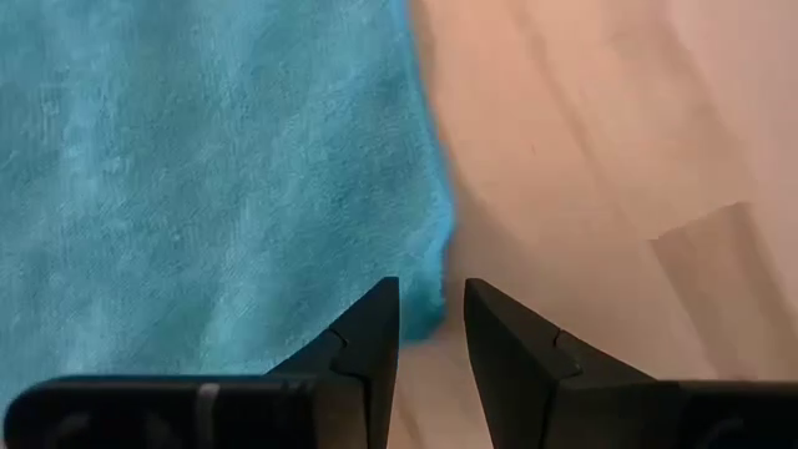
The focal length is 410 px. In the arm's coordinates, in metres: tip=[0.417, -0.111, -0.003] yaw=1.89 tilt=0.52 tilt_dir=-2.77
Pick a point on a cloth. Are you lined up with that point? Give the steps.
Cloth: pixel (226, 188)
Going straight down, the gripper lands at: (437, 298)
Gap right in the picture ≈ -0.064 m
Gap up in the picture ≈ 0.033 m
Picture right, in the arm's axes = (cos(yaw), sin(yaw)) = (cos(1.89), sin(1.89)) = (-0.314, 0.949)
Picture up, in the arm's axes = (-sin(yaw), cos(yaw)) = (-0.949, -0.314)
Move = gap right × picture right + gap up × picture up = -0.064 × (-0.314, 0.949) + 0.033 × (-0.949, -0.314) = (-0.011, -0.071) m
Target = tip + move = (0.417, -0.111) + (-0.011, -0.071) = (0.406, -0.182) m
Length of the move = √((-0.011)² + (-0.071)²) = 0.072 m
Lined up (within 0.02 m)? 0.072 ≥ 0.02, so no
